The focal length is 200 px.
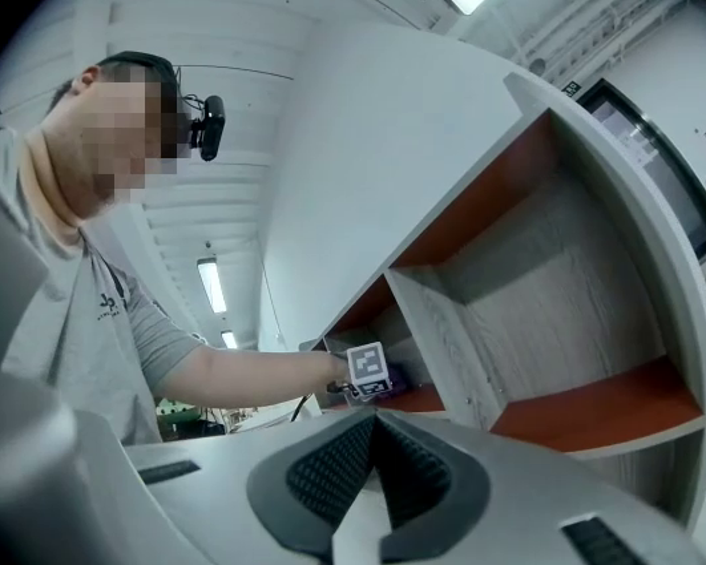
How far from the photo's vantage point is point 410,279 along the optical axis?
0.275m

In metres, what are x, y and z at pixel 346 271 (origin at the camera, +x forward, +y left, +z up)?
(0.662, 0.022, 0.035)

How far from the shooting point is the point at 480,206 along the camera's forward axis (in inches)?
7.84

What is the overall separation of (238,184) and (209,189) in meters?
0.254

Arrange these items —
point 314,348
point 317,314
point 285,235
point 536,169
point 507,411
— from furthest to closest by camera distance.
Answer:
point 285,235 > point 317,314 > point 314,348 > point 507,411 > point 536,169

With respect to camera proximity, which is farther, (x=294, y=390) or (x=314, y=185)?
(x=314, y=185)

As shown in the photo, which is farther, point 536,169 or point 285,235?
point 285,235

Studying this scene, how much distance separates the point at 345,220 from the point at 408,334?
40.7 cm

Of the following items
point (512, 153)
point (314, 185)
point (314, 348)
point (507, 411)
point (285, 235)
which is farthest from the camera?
point (285, 235)

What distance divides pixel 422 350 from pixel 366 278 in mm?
358

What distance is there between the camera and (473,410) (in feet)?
0.657

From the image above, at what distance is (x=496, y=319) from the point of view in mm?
258

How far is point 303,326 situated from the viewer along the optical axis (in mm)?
1117

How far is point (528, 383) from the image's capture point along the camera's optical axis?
210 mm

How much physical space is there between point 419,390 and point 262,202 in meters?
1.932

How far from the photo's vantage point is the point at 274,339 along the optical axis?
2.038 metres

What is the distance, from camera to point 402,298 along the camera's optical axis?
251mm

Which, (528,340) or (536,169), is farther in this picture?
(528,340)

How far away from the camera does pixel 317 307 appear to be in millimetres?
913

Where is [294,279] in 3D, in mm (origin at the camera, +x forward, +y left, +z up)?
(1153, 337, 18)

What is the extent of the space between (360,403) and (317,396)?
31.6 centimetres

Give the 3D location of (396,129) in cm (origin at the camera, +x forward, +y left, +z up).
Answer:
(41.0, -9.2, 36.2)

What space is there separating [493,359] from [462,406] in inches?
4.57
